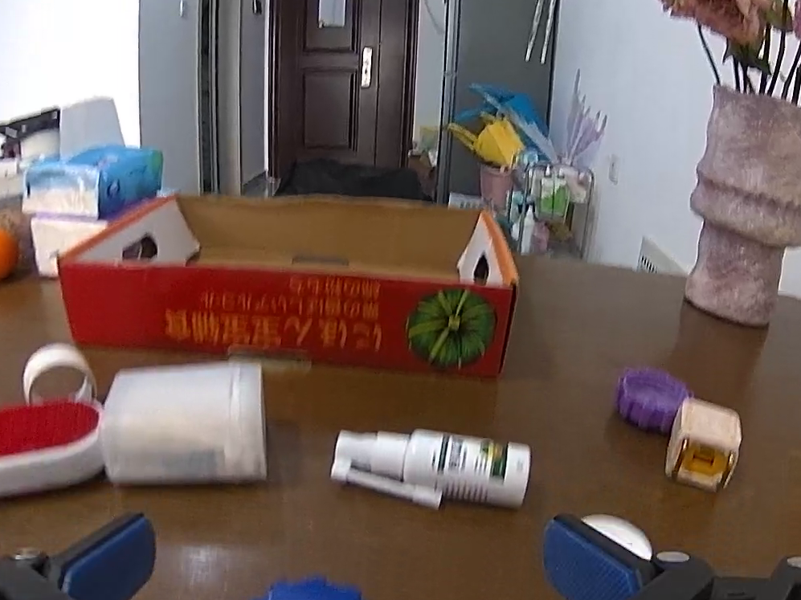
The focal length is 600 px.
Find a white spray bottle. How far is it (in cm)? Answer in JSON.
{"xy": [447, 463], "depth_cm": 28.1}
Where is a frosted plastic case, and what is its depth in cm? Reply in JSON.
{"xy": [189, 434], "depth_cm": 28.2}
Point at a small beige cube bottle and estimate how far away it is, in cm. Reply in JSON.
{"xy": [702, 446], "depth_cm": 29.2}
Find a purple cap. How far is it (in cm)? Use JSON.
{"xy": [651, 401], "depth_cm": 34.6}
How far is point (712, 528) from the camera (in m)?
0.27
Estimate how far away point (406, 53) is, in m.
4.13
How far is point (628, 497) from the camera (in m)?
0.29
